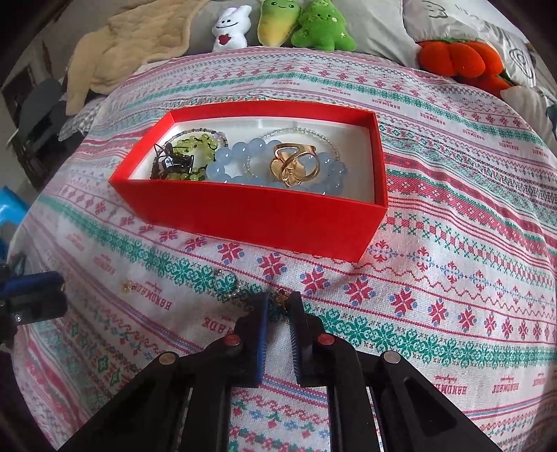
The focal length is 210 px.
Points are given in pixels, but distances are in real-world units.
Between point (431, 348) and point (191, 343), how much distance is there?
0.148m

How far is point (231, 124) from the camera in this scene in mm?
151

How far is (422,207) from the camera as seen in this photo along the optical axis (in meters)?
0.137

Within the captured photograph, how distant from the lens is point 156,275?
0.444 ft

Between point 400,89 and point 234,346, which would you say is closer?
point 234,346

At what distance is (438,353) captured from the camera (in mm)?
95

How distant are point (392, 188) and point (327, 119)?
7.6 centimetres

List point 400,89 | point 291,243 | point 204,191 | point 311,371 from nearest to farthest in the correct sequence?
1. point 311,371
2. point 204,191
3. point 291,243
4. point 400,89

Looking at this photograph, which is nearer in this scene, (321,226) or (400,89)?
(321,226)

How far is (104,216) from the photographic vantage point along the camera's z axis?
0.166 metres

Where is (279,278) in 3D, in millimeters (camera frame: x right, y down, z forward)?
(0, 20, 127)

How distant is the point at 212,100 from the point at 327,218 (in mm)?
248

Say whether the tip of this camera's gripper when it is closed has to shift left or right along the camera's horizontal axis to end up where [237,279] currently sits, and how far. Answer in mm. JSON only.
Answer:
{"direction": "left", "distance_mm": 27}

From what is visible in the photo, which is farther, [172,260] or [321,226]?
[172,260]

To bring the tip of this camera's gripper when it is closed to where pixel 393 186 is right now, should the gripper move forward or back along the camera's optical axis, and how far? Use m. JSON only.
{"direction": "forward", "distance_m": 0.025}

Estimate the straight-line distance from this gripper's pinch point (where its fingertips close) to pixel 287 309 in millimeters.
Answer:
15

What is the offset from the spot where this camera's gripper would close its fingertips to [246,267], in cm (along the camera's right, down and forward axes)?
(-2.1, -2.2, 0.2)

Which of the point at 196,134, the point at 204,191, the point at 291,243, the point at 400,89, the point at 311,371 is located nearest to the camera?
the point at 311,371

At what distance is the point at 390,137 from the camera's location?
18.8 cm

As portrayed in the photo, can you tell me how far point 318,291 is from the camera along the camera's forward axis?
12.1 centimetres

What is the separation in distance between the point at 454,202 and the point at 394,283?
10.4cm

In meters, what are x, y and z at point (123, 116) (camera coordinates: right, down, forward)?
(-0.296, -0.242, 0.271)

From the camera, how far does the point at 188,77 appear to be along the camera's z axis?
305 mm

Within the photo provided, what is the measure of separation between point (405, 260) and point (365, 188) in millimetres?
56

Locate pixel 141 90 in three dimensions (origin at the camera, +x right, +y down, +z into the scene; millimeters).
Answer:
(-341, -381, 341)

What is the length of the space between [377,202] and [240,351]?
0.089 m

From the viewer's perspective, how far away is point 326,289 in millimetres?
121
